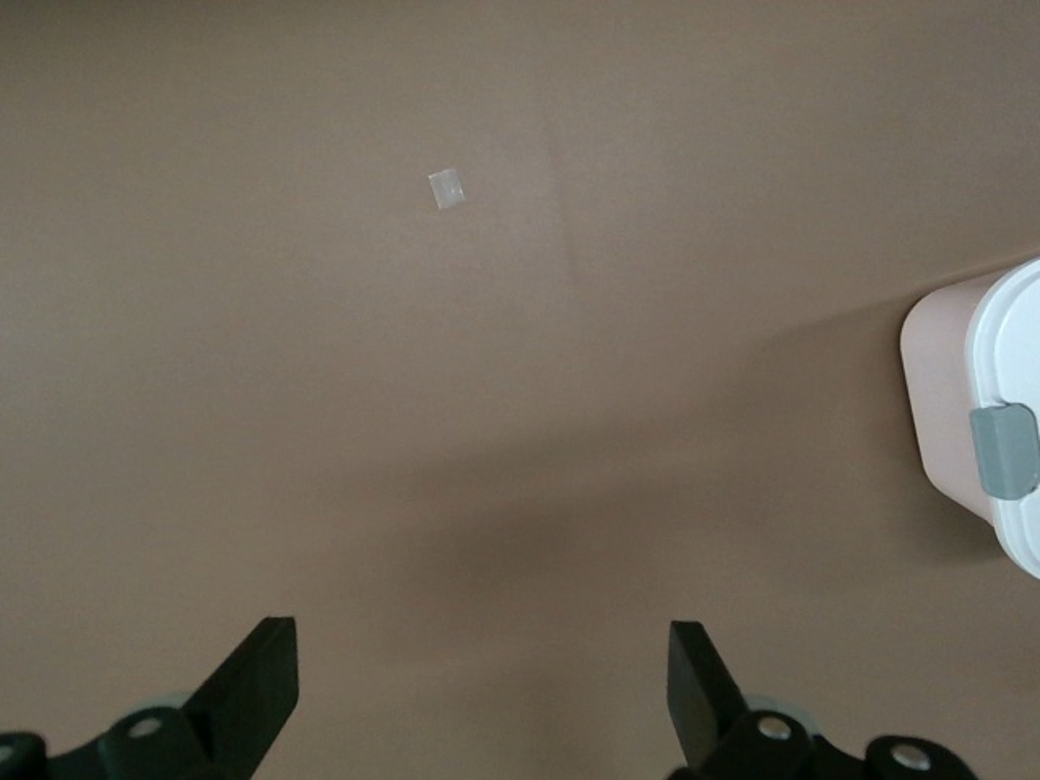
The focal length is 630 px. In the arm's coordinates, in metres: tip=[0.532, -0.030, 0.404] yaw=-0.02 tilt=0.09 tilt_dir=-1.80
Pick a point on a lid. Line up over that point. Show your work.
Lid: pixel (1001, 348)
Spot straight below the gripper: (522, 387)
Gap right in the image ≈ 0.323 m
Gap up in the image ≈ 0.043 m
Image right, in the arm's axes = (cos(yaw), sin(yaw)) = (cos(-0.02), sin(-0.02)) = (1.000, -0.020)
Image up, in the arm's axes = (-sin(yaw), cos(yaw)) = (0.020, 1.000)
Move = gap right × image right + gap up × image up = 0.323 × (1.000, -0.020) + 0.043 × (0.020, 1.000) = (0.324, 0.037) m
Goal = tip + move = (0.532, -0.030) + (0.324, 0.037) = (0.856, 0.007) m
Distance to move = √(0.324² + 0.037²) = 0.326 m
Lined up already (within 0.02 m)? 0.326 ≥ 0.02, so no
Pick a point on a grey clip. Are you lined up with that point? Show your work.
Grey clip: pixel (1005, 434)
Spot straight below the gripper: (522, 387)
Gap right in the image ≈ 0.325 m
Gap up in the image ≈ -0.013 m
Image right, in the arm's axes = (cos(yaw), sin(yaw)) = (cos(-0.02), sin(-0.02)) = (1.000, -0.020)
Image up, in the arm's axes = (-sin(yaw), cos(yaw)) = (0.020, 1.000)
Move = gap right × image right + gap up × image up = 0.325 × (1.000, -0.020) + (-0.013) × (0.020, 1.000) = (0.325, -0.019) m
Goal = tip + move = (0.532, -0.030) + (0.325, -0.019) = (0.857, -0.049) m
Distance to move = √(0.325² + (-0.019)²) = 0.326 m
Lined up (within 0.02 m)? 0.326 ≥ 0.02, so no
